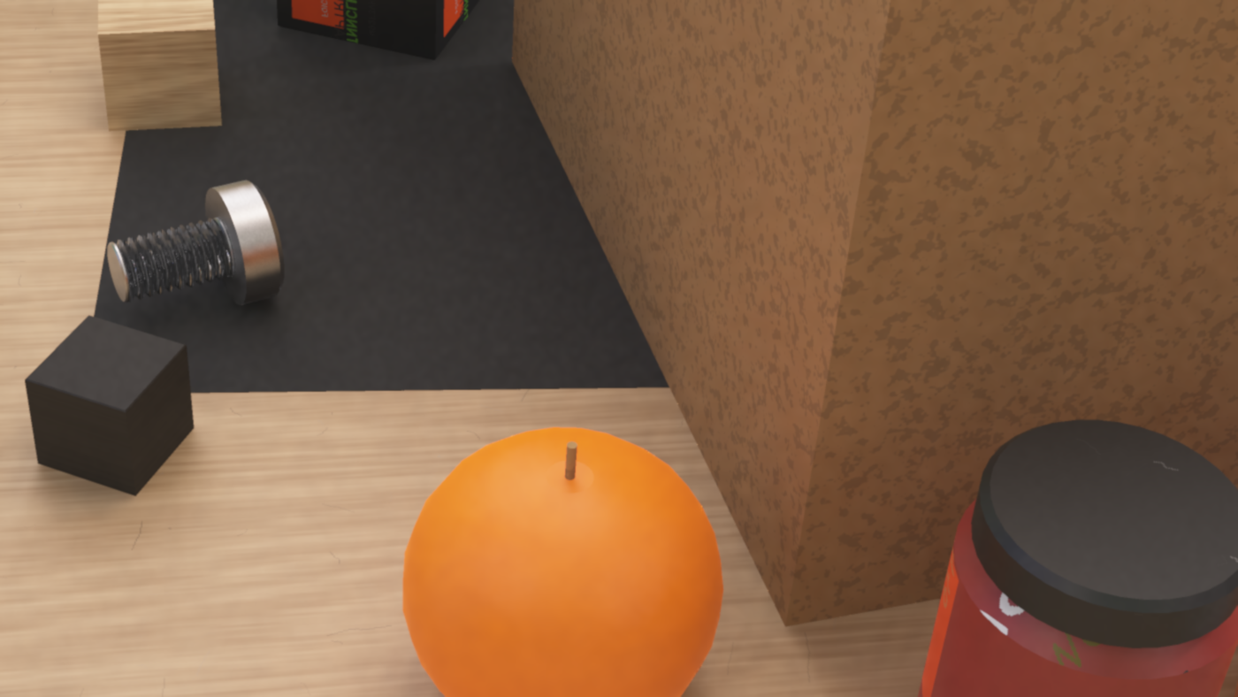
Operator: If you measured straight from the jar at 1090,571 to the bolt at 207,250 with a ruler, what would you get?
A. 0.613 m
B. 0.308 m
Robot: B. 0.308 m
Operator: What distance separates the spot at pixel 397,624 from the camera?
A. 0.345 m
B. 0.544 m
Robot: B. 0.544 m
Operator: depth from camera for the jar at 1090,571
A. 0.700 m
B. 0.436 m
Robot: B. 0.436 m
